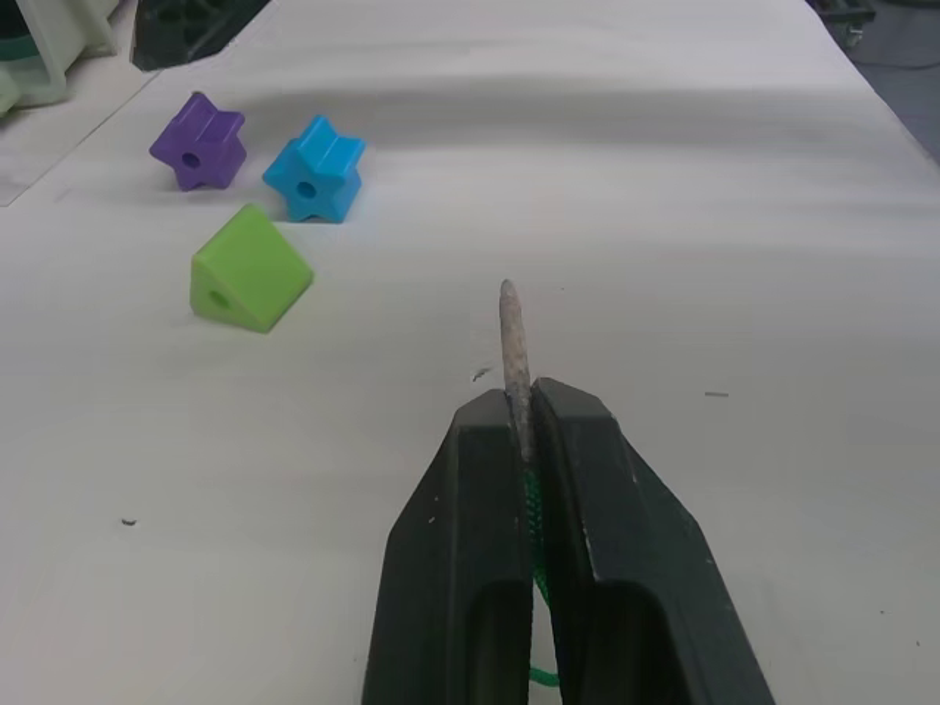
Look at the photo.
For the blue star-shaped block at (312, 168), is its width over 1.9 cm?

Yes.

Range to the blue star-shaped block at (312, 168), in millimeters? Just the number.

212

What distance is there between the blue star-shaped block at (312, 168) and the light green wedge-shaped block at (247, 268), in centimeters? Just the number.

5.1

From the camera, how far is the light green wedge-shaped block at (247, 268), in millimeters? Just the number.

185

